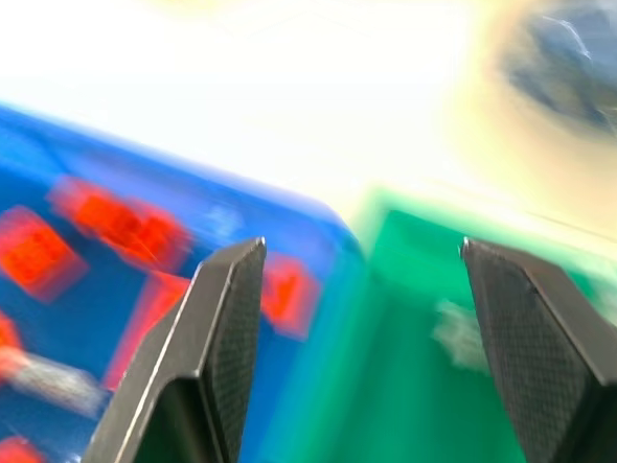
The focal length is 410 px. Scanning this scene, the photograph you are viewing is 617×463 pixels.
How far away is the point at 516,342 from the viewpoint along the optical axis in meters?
0.08

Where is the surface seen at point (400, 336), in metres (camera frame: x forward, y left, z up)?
(0.212, -0.047, -0.053)

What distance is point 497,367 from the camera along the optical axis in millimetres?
82

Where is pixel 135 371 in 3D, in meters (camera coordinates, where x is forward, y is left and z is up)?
(0.062, 0.026, -0.021)

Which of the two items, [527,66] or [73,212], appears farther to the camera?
[527,66]

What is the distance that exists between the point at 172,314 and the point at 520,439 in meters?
0.06

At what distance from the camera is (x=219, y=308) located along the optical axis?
0.218 ft

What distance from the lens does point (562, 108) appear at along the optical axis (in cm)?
30.1

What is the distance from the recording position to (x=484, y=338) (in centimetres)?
9.0

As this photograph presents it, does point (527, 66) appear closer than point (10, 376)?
No

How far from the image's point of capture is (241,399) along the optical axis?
0.07 m

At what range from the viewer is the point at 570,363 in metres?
0.06

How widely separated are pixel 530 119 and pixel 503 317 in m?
0.29

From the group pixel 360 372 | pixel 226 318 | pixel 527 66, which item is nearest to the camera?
pixel 226 318

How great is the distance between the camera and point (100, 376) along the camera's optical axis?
212 mm

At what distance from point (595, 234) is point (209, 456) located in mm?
299

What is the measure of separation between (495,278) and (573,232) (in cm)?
24.0

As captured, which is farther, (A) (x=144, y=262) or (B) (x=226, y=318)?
(A) (x=144, y=262)

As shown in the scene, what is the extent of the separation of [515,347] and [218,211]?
177 millimetres

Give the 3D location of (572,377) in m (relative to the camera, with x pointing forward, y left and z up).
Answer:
(0.061, -0.039, -0.022)

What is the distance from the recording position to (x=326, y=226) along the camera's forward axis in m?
0.19

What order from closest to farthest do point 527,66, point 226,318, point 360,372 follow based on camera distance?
point 226,318, point 360,372, point 527,66

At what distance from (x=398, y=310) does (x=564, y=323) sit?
15.4cm
